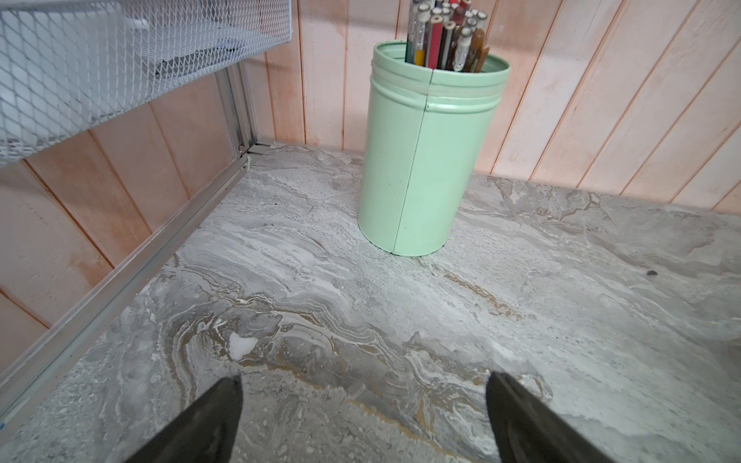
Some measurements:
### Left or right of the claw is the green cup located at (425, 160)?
Right, I think.

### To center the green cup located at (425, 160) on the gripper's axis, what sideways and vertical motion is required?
Move the gripper 4.6 centimeters right and 4.8 centimeters up.

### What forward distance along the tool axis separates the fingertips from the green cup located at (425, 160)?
That'd be 13.5 centimeters.

